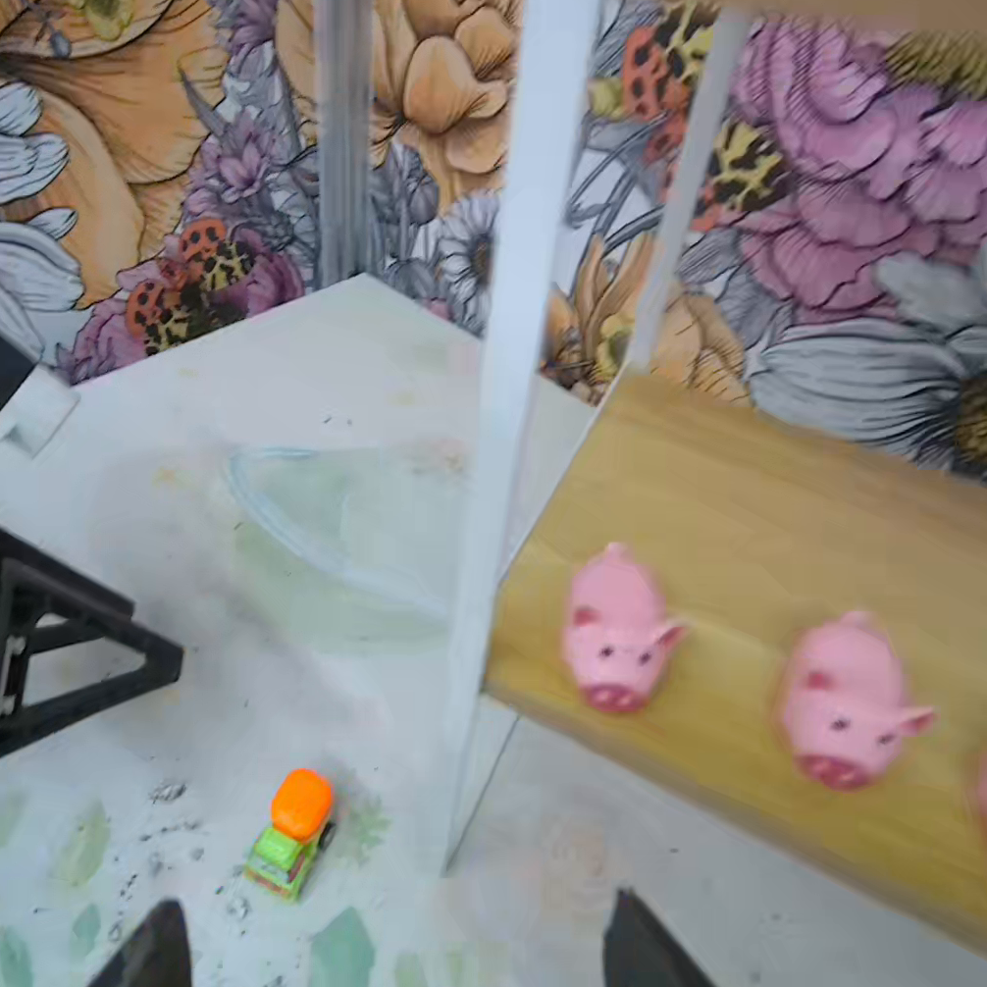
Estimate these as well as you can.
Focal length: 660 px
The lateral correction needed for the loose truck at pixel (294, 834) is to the left.
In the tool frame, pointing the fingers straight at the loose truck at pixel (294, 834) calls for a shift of 1.8 in left and 6.2 in down.
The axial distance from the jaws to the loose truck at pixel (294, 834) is 6.2 in.
